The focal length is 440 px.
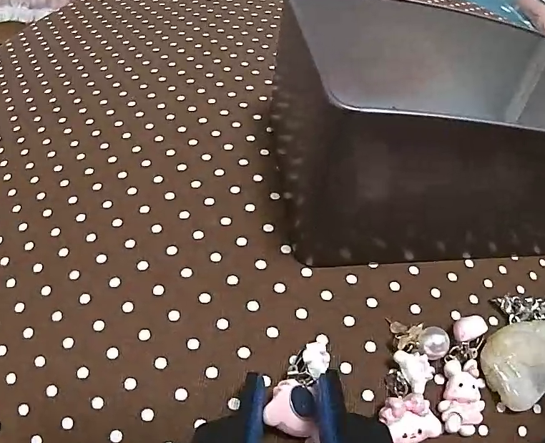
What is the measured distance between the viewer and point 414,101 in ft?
0.722

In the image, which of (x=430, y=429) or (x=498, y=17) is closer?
(x=430, y=429)

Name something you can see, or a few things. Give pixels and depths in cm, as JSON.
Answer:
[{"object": "pink charm", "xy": [286, 415], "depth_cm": 11.7}, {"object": "brown dotted tablecloth", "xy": [75, 247], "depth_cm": 15.7}, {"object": "open metal tin", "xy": [433, 175], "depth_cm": 12.9}, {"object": "pale green stone", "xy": [526, 365], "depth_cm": 12.9}, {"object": "pearl bead", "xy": [435, 343], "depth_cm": 13.4}]

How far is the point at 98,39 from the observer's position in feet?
0.881

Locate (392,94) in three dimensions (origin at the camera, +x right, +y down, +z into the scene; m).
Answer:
(0.061, -0.067, 0.216)

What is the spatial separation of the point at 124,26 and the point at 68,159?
14.6 cm

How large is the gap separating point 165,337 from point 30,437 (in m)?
0.056

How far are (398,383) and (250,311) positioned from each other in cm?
5.5

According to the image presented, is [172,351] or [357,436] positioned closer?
[357,436]

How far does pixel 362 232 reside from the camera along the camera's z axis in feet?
0.481

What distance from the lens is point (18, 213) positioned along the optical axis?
16.6cm

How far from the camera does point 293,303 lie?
14.9cm

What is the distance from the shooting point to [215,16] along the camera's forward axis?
0.295 m

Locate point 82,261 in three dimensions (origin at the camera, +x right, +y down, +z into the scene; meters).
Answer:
(-0.071, 0.013, 0.153)

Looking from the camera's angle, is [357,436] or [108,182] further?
[108,182]

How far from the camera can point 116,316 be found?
5.49 inches

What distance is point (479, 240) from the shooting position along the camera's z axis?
160 mm

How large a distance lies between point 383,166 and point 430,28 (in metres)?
0.109
